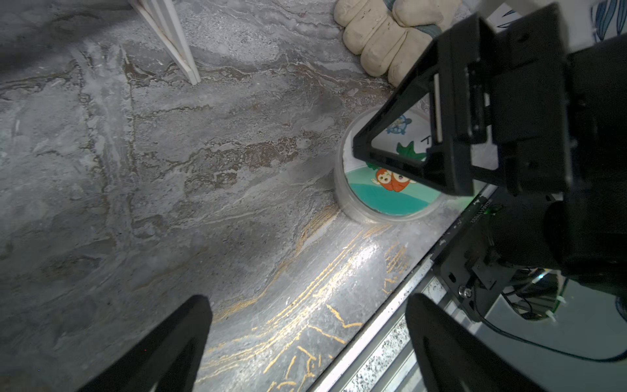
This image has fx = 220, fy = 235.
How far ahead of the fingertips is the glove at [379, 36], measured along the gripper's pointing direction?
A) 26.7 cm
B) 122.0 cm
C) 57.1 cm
A)
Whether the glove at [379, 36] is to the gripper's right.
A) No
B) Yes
B)
